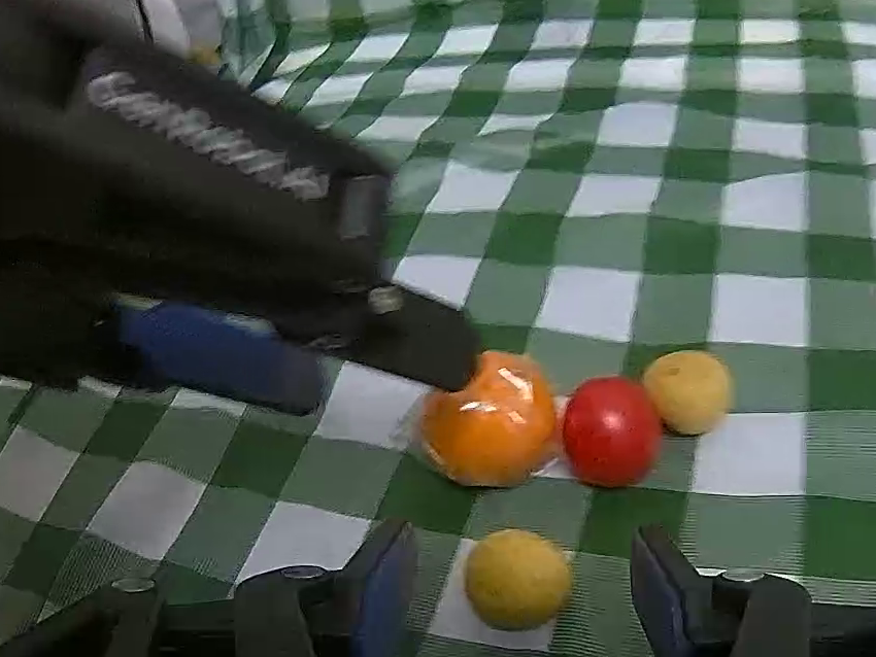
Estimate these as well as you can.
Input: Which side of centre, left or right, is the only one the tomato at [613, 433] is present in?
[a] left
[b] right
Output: b
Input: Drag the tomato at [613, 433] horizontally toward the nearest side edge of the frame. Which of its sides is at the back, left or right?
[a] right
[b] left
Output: b
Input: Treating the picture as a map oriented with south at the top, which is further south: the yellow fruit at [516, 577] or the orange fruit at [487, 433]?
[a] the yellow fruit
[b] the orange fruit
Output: b
